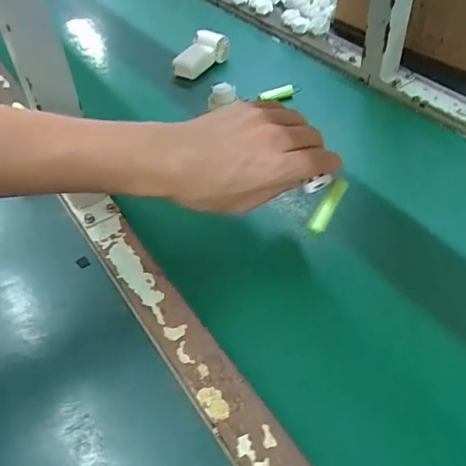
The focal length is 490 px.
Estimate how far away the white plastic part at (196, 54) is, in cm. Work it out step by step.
Opposite edges: (221, 33), (183, 78)
True size ≈ 8.6 cm
Size in pixels = sqrt((221 - 183)^2 + (78 - 33)^2) = 59 px
Distance = focal length * true size / size in pixels = 490 * 8.6 / 59 = 71.4 cm
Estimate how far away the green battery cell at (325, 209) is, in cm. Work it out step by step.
Opposite edges: (343, 178), (312, 231)
True size ≈ 5.4 cm
Size in pixels = sqrt((343 - 312)^2 + (231 - 178)^2) = 61 px
Distance = focal length * true size / size in pixels = 490 * 5.4 / 61 = 43.4 cm
